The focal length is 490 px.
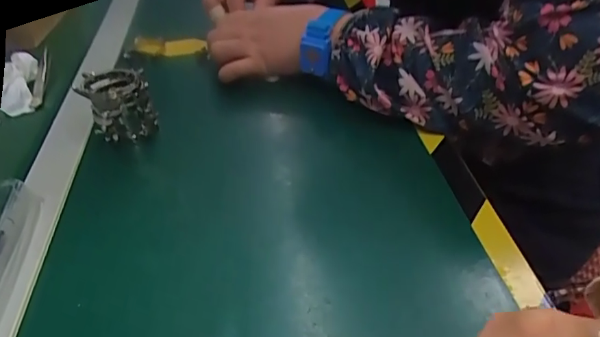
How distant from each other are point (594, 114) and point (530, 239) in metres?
0.213

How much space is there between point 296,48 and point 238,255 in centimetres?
21.5

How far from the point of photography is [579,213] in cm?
50.7

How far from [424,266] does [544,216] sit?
14.3 cm

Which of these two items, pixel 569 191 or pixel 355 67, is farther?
pixel 569 191

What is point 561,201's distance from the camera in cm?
50.1

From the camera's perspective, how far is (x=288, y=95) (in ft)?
1.537

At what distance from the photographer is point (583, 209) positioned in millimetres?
506

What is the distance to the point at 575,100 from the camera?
33.5 cm

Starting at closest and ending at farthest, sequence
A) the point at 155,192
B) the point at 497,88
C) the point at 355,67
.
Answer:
the point at 497,88 < the point at 355,67 < the point at 155,192

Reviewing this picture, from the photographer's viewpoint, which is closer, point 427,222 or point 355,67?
point 355,67

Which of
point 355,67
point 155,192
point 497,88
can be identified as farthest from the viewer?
point 155,192

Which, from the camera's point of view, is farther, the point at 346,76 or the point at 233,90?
the point at 233,90

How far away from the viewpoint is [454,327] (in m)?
0.484

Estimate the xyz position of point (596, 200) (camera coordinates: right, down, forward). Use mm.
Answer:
(307, 33, 503)

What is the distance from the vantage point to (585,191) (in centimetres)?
49.8

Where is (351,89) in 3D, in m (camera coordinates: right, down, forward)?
(0.045, -0.069, 0.424)

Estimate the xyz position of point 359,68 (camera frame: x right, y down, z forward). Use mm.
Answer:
(49, -82, 397)

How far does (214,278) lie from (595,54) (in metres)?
0.382

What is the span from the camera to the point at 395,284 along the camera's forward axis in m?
0.489

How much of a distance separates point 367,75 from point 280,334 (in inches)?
10.95

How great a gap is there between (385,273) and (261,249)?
128 mm

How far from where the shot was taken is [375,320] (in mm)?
497
